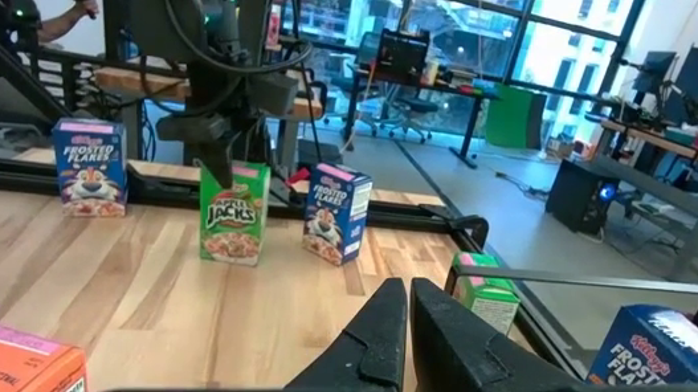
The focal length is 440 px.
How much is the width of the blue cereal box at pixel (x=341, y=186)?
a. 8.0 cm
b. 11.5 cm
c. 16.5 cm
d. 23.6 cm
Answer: a
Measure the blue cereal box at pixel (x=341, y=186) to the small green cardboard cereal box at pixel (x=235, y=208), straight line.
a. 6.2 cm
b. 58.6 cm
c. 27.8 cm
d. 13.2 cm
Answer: d
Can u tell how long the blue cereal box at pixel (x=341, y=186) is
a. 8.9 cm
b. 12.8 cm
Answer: b
